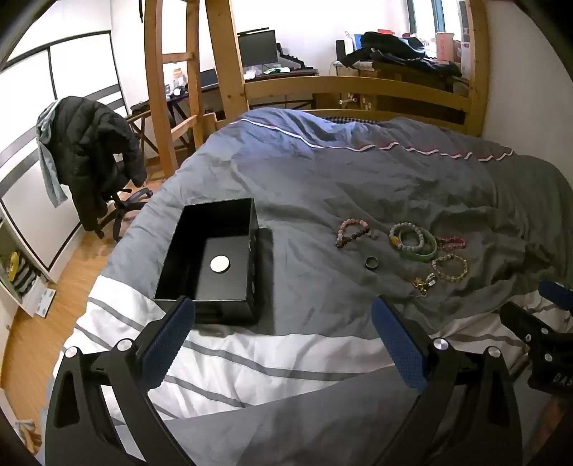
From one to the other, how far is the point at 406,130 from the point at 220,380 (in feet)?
2.407

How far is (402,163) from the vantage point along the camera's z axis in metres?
0.454

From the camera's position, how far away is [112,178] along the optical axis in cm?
101.5

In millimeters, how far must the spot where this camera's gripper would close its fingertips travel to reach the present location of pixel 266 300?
161

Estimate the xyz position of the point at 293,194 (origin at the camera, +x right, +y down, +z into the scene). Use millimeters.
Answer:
(17, -79, 391)

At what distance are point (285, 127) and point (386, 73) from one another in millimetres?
593

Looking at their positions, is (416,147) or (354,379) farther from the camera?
(416,147)

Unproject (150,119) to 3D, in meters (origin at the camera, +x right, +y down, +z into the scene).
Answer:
(-1.416, -1.258, 1.775)

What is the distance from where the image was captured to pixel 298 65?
148.9 centimetres

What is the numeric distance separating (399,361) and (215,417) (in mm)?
162

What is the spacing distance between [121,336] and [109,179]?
1261 mm

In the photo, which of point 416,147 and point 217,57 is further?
point 217,57

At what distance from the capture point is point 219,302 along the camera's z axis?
222 mm

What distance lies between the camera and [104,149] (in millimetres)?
826

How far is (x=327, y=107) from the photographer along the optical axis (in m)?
1.577

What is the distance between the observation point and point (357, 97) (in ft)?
4.480

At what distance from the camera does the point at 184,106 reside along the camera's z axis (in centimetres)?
158.9

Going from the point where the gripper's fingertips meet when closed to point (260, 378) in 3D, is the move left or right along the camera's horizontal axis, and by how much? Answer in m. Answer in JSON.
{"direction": "left", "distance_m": 0.025}

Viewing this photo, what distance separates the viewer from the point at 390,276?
11.43 inches

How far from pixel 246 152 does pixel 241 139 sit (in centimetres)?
5.1

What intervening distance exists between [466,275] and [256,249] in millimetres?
342

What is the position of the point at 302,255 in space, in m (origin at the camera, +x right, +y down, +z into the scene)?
(0.026, 0.025, 0.324)

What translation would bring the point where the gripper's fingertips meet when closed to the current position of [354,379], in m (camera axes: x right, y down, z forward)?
(0.064, 0.094, 0.035)

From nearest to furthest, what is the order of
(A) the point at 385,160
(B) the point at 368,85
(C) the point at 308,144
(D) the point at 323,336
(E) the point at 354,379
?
(E) the point at 354,379 → (D) the point at 323,336 → (A) the point at 385,160 → (C) the point at 308,144 → (B) the point at 368,85

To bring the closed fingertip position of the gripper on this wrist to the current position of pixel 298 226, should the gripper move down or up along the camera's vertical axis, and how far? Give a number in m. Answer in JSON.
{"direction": "up", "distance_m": 0.055}

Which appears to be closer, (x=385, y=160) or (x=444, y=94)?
(x=385, y=160)

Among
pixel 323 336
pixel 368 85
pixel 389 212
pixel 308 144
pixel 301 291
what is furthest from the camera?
pixel 368 85
